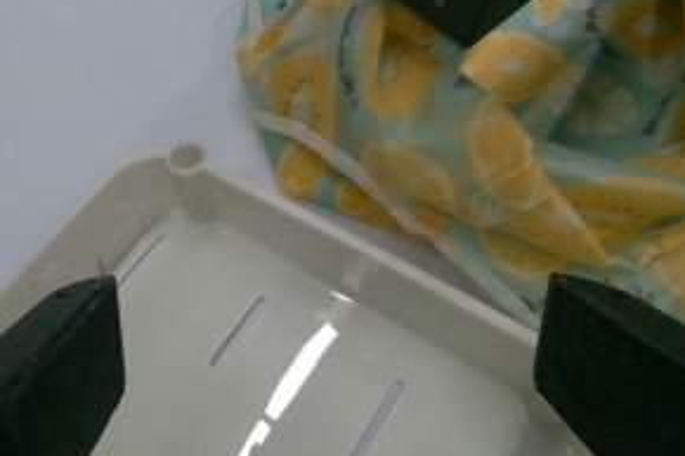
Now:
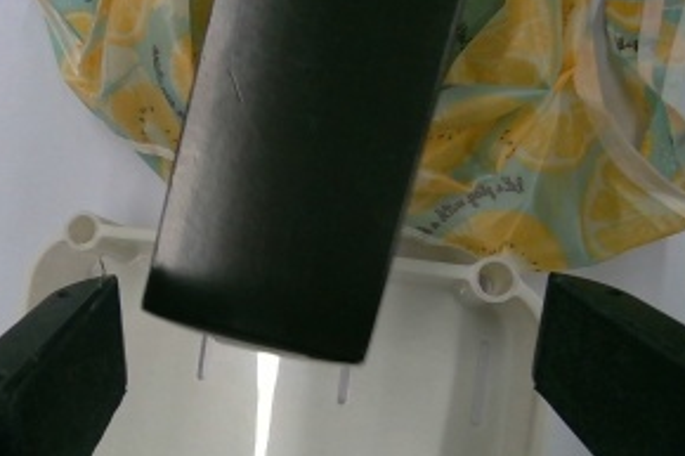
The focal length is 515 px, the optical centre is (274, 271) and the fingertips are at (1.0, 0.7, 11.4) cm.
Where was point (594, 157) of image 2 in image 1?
out of view
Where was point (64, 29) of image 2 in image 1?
[258, 13]
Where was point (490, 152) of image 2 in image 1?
[633, 249]
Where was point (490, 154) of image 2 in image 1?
[633, 251]
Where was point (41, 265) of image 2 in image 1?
[122, 176]
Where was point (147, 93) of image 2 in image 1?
[315, 64]
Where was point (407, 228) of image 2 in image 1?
[511, 293]
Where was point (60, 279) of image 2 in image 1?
[128, 207]
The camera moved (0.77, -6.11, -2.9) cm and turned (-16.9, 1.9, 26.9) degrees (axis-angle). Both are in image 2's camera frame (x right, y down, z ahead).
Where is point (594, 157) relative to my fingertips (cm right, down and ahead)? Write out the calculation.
In image 1: out of view, so can't triangulate
Depth ~ 17.2 cm
Right of the camera = (x - centre x) * depth / focal length = (594 - 274) * 17.2 / 515 = 10.7 cm
Down from the camera = (y - centre y) * depth / focal length = (157 - 271) * 17.2 / 515 = -3.8 cm
From the fingertips = (right, down, depth) - fingertips = (10.7, -3.8, 17.2) - (1.0, 0.7, 11.4) = (9.7, -4.5, 5.8) cm
Would closing now pinch that exact spot? no
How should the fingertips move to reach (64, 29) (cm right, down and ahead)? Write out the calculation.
In image 1: (258, 13)
Lens distortion: small
With the camera's turn undone = (258, 13) rotated by (16.9, -1.9, -26.9) degrees = (54, -162)
Disparity in y = -162 - 29 = -191 px
Pixels from centre = -162 - 271 = -433 px
Depth = (focal length * move down - pixels from centre * move ahead) / disparity = (515 * (-6.11) - (-433) * (-2.9)) / (-191) = (-3146.65 - 1255.7) / (-191) = -4402.35 / (-191) = 23.0 cm
Right of the camera ~ -9.5 cm
Down from the camera ~ -11.0 cm
From the fingertips = (right, down, depth) - fingertips = (-9.5, -11.0, 23.0) - (1.0, 0.7, 11.4) = (-10.5, -11.7, 11.6) cm
Would closing now pinch that exact spot? no
